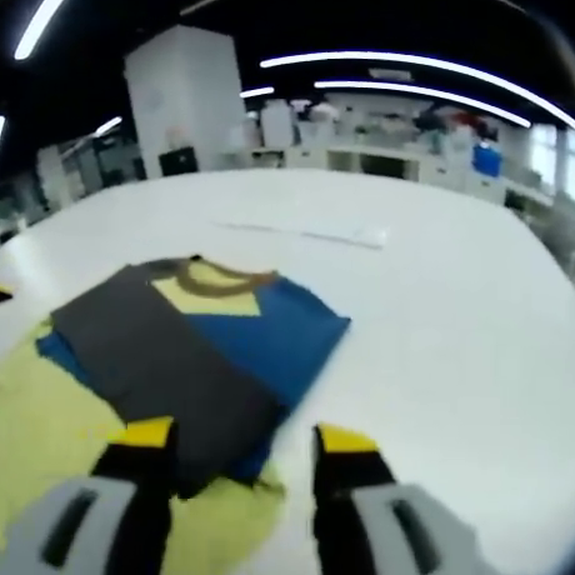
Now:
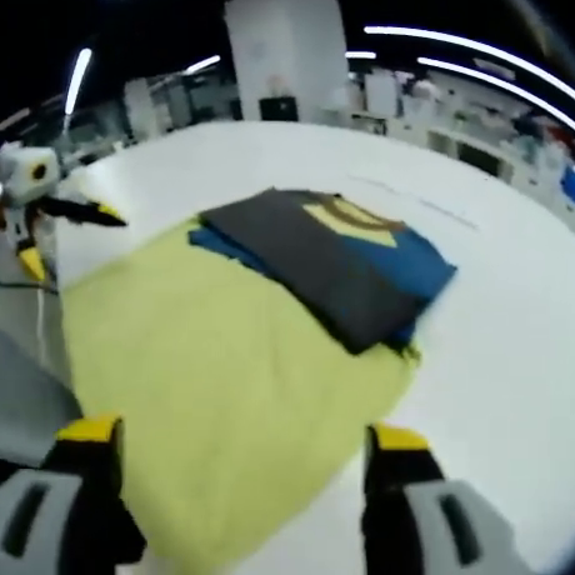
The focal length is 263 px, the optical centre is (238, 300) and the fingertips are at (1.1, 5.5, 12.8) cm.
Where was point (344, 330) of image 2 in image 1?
[172, 463]
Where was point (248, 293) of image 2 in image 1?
[74, 419]
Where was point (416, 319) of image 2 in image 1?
[277, 430]
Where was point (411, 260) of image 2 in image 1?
[279, 328]
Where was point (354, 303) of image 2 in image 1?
[188, 417]
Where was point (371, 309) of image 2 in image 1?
[210, 423]
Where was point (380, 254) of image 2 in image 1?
[235, 331]
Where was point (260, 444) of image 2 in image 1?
out of view
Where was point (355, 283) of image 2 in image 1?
[194, 385]
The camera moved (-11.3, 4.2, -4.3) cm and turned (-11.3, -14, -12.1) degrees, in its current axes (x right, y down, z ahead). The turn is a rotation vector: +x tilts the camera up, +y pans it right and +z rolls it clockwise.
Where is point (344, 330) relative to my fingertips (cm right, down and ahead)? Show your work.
Same point in image 1: (172, 463)
Lens distortion: too large to triangulate
Estimated depth ≈ 20.1 cm
Right of the camera ≈ 8.6 cm
Down from the camera ≈ 2.4 cm
Offset = (right, down, depth) - fingertips = (8.6, 2.4, 20.1) - (1.1, 5.5, 12.8) = (7.5, -3.1, 7.3) cm
Between the fingers? no
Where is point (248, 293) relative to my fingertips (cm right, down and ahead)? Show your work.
Same point in image 1: (74, 419)
Lens distortion: too large to triangulate
Estimated depth ≈ 26.0 cm
Right of the camera = (x - centre x) × depth / focal length = (248 - 238) × 26.0 / 263 = 1.0 cm
Down from the camera = (y - centre y) × depth / focal length = (293 - 300) × 26.0 / 263 = -0.7 cm
Offset = (right, down, depth) - fingertips = (1.0, -0.7, 26.0) - (1.1, 5.5, 12.8) = (-0.1, -6.2, 13.2) cm
Between the fingers? no
